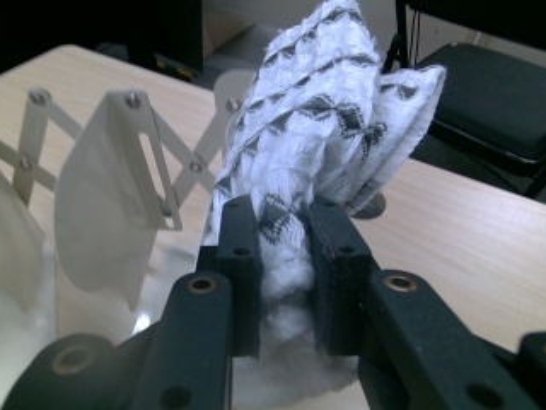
Query: How far off is pixel (17, 248) from pixel (99, 132)? In cm, please. Answer in JSON.
Result: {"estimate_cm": 12.6}
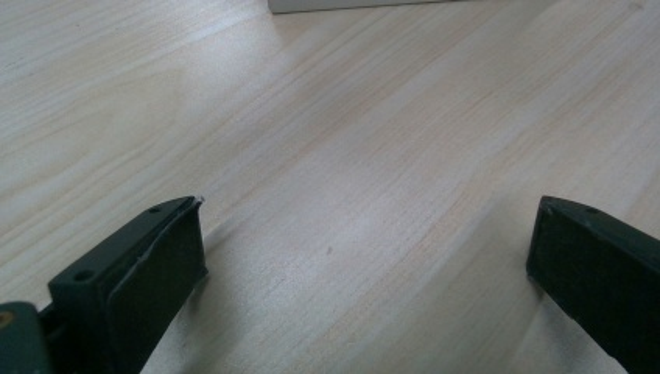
Query: How far off is pixel (44, 197) from pixel (240, 128)? In cm, please. Answer in JSON.
Result: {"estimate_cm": 6.7}
